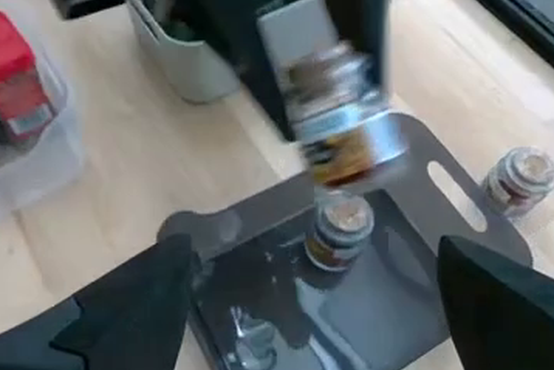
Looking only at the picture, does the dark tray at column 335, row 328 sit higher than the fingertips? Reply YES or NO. NO
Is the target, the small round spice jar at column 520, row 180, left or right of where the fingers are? Right
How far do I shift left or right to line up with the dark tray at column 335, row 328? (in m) Right by 0.035 metres
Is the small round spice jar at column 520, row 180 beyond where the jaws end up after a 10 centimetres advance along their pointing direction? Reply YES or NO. YES
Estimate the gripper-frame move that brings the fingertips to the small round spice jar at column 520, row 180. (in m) Right by 0.169 metres, then down by 0.078 metres, then forward by 0.237 metres
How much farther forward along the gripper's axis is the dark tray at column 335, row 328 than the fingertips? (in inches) 7.5 inches
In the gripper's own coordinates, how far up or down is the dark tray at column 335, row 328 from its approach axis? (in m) Down by 0.171 metres
